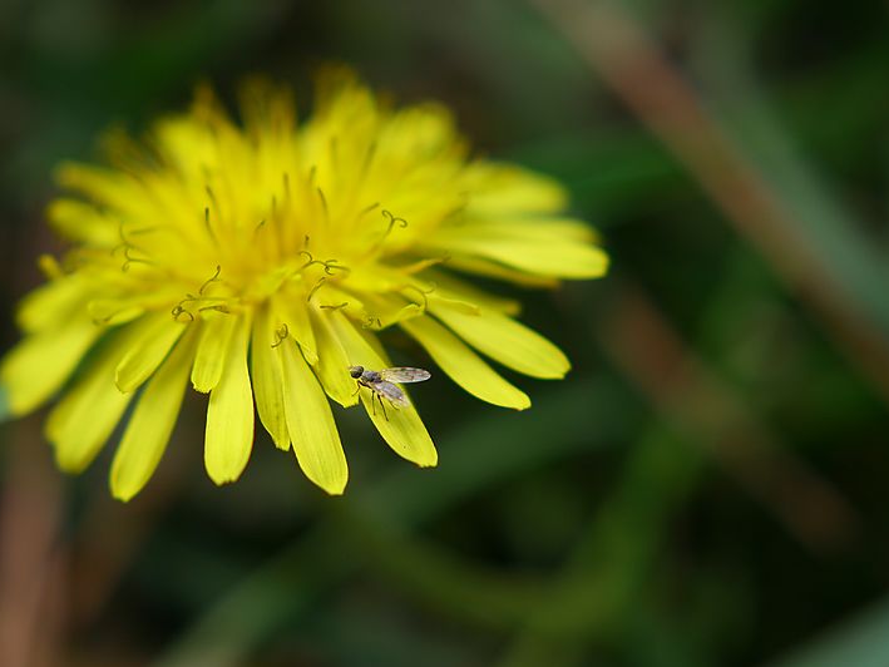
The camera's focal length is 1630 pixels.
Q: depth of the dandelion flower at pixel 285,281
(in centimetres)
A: 9.5 cm.
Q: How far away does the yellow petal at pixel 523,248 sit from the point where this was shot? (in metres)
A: 0.102 m.
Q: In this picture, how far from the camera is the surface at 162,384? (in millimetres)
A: 97 mm.
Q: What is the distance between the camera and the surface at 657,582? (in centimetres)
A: 13.5 cm.
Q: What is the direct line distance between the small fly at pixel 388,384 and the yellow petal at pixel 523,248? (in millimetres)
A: 16 mm.
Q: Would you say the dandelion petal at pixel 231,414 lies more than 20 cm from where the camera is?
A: No.
